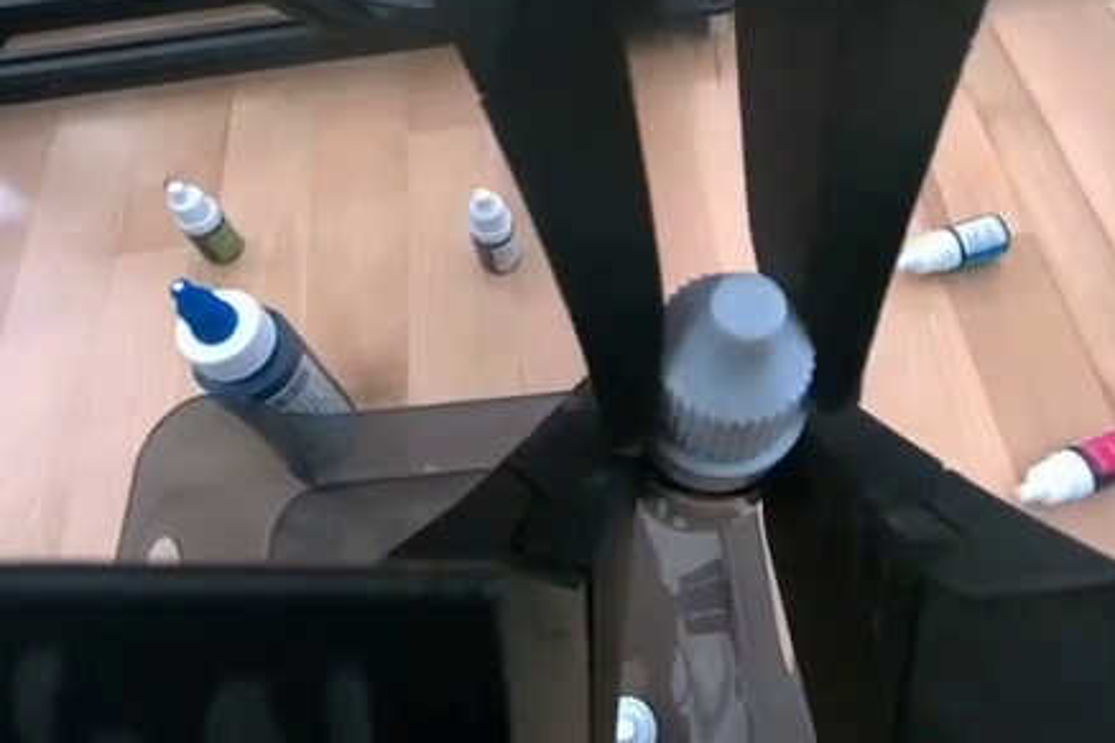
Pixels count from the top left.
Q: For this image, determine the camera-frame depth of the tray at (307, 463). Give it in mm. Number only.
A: 317
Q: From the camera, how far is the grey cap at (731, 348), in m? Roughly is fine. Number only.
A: 0.07
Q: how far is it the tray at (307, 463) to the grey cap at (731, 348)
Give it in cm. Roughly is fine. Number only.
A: 28
